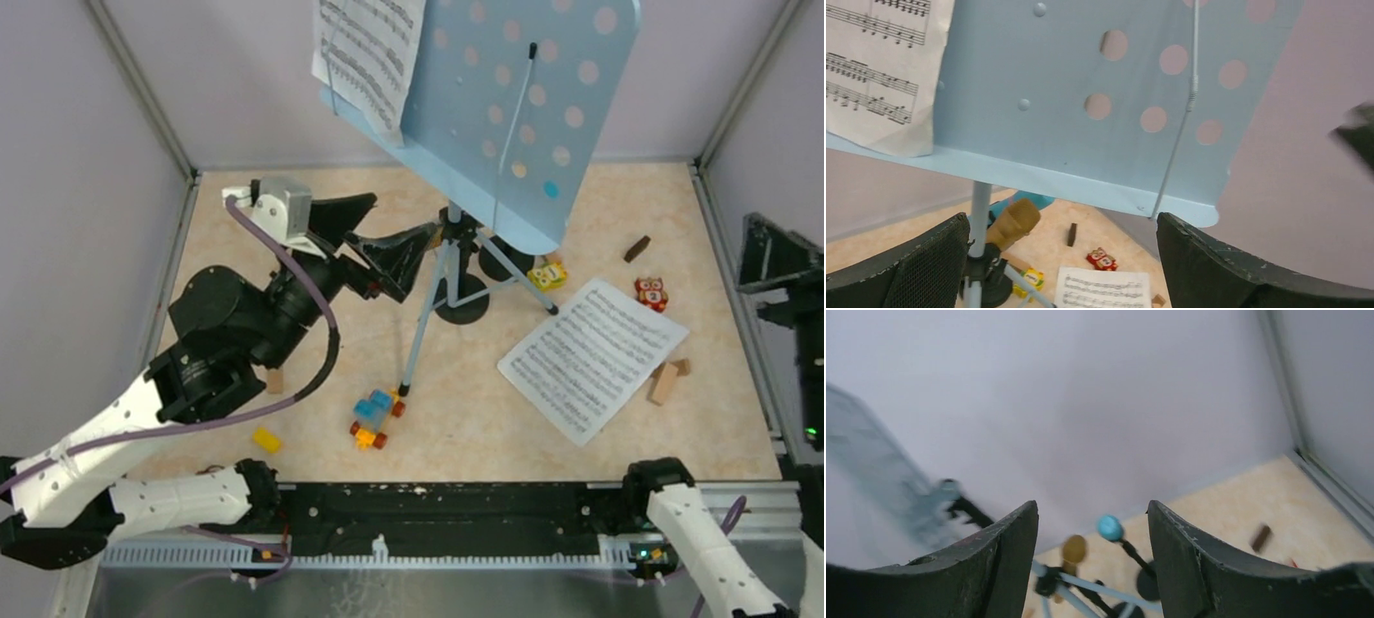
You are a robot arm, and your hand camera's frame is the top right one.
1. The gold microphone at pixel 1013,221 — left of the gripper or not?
yes
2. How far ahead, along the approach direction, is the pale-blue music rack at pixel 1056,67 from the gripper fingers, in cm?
~12 cm
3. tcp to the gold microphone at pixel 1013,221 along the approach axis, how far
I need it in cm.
~15 cm
